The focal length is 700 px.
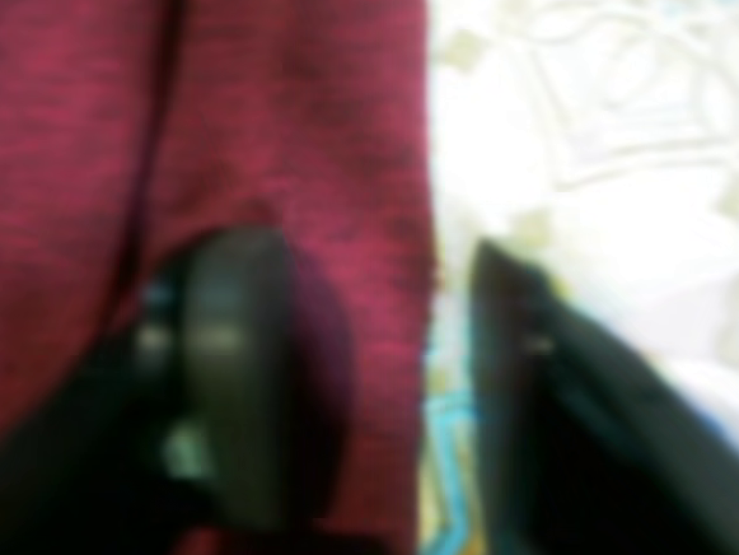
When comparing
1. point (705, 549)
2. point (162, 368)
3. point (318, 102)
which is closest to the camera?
point (705, 549)

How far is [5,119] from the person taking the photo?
11.4cm

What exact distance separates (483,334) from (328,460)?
30mm

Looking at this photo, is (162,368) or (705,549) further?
(162,368)

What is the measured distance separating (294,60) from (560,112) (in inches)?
1.75

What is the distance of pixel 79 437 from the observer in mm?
73

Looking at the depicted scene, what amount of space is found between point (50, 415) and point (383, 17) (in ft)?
0.253

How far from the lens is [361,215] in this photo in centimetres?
10.7

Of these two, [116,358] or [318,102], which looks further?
[318,102]

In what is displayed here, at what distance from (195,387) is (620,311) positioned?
68 millimetres

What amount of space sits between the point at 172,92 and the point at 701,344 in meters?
0.094

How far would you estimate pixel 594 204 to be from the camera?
116 mm

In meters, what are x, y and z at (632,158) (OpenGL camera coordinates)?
(0.043, 0.019, -0.116)

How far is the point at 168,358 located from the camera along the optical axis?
8.6 cm

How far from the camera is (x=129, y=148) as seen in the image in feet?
0.369

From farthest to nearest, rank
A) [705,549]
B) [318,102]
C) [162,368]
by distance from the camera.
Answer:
[318,102], [162,368], [705,549]

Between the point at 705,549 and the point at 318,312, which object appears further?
the point at 318,312

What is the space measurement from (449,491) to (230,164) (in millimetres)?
61

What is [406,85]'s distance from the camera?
4.41 inches

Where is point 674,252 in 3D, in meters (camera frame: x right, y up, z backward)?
(0.049, 0.004, -0.113)

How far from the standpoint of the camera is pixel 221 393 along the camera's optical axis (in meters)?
0.087

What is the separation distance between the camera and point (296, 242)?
0.106m

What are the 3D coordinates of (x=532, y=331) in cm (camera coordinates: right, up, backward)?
(2.1, -0.7, -8.8)
